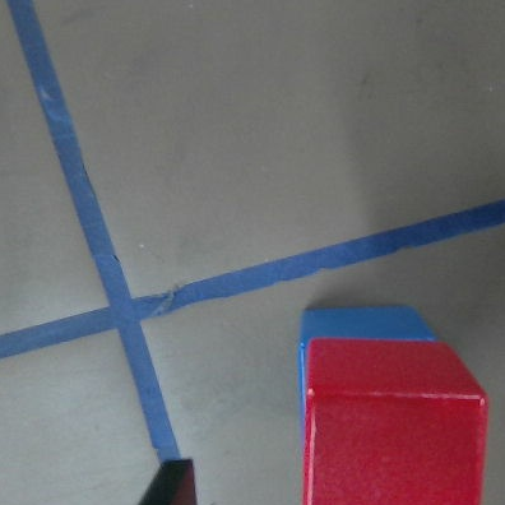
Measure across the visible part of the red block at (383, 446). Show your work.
Actual size ≈ 4.8 cm
Edges: (306, 444), (484, 449)
Size in the image = √((484 − 306)² + (449 − 444)²) = 178 px
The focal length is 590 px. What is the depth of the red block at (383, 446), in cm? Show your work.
Distance = focal length × actual size / size in the image = 590 × 4.8 / 178 = 15.9 cm
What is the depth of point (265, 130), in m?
0.241
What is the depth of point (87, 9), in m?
0.233
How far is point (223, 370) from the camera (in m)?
0.256
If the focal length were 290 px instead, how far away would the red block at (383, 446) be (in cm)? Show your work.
Distance = focal length × actual size / size in the image = 290 × 4.8 / 178 = 7.8 cm
